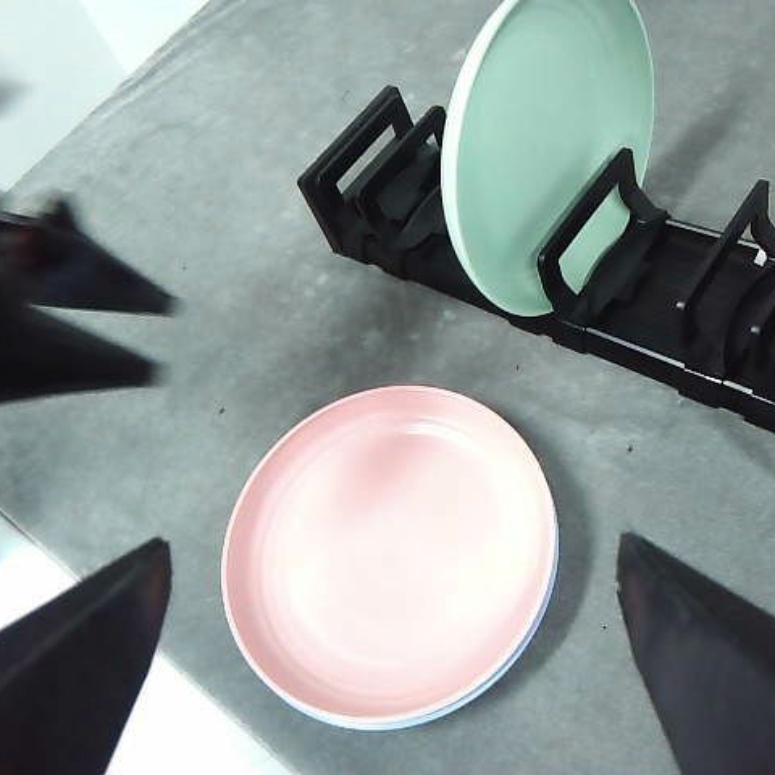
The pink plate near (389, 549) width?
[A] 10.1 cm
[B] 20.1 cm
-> B
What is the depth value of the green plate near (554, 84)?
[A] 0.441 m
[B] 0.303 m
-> A
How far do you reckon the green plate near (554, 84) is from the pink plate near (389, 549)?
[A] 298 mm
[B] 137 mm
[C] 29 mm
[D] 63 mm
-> A
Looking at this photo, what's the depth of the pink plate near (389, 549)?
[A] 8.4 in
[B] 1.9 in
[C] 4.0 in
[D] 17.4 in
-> D
